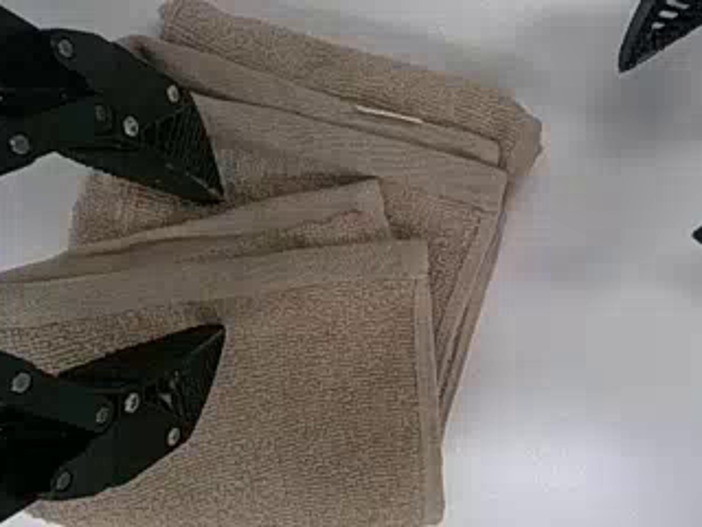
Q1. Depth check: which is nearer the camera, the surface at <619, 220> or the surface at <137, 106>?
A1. the surface at <137, 106>

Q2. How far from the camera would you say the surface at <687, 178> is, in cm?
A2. around 24.4 centimetres

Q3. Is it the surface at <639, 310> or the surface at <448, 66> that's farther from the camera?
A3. the surface at <639, 310>

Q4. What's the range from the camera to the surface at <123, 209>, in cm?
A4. around 21.9 centimetres

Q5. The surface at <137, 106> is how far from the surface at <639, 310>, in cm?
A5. around 26.4 centimetres

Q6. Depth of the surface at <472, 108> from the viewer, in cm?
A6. around 21.4 centimetres

